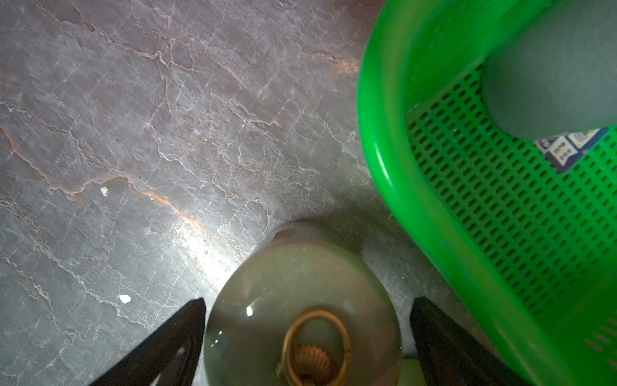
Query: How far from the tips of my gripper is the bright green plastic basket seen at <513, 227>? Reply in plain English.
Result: Distance from the fingertips to the bright green plastic basket seen at <513, 227>: 18.2 centimeters.
